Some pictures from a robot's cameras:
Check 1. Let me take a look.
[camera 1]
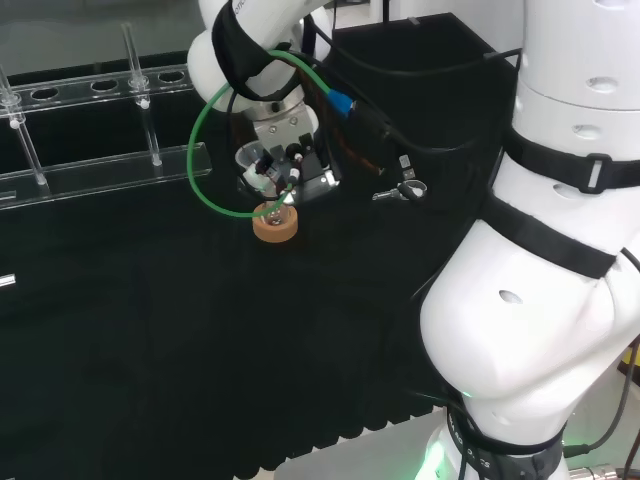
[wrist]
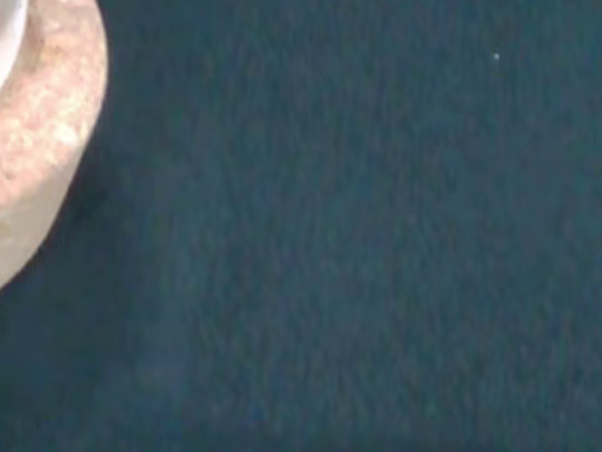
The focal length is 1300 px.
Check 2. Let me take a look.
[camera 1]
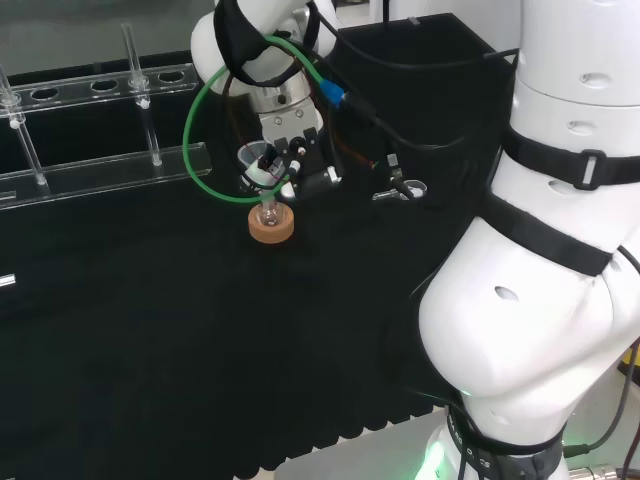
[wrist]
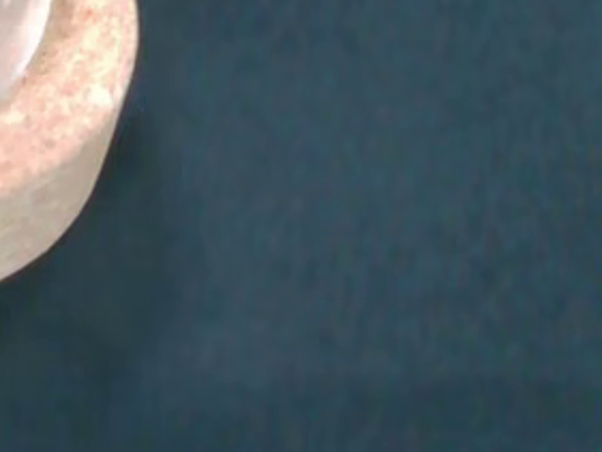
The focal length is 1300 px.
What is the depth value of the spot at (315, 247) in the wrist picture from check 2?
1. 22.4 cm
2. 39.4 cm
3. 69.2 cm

1

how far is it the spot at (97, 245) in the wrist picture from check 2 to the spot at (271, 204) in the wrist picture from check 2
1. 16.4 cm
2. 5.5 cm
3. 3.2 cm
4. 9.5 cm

3

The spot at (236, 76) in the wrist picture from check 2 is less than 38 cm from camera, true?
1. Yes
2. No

1

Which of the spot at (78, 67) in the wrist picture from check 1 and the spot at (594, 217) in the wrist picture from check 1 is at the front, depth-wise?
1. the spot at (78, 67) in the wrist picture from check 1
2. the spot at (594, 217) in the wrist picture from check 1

1

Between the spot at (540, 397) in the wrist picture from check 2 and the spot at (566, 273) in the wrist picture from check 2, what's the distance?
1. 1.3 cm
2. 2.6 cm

2

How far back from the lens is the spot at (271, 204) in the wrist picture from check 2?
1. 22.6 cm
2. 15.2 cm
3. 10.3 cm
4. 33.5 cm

1

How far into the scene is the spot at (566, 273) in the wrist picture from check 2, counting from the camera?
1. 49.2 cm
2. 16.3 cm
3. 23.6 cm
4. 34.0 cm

3

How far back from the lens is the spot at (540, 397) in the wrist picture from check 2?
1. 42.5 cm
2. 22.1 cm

2

